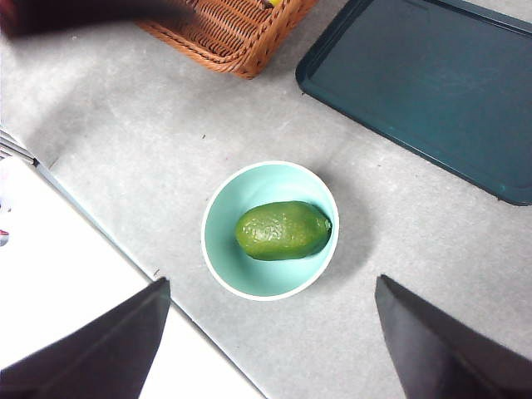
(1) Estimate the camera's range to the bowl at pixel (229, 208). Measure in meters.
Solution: 0.354
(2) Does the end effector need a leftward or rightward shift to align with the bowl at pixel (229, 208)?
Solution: left
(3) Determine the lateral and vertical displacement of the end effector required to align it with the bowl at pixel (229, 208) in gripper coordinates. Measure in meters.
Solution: 0.042 left and 0.065 down
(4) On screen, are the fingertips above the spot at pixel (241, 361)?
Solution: yes
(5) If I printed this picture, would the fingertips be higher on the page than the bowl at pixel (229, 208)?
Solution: no
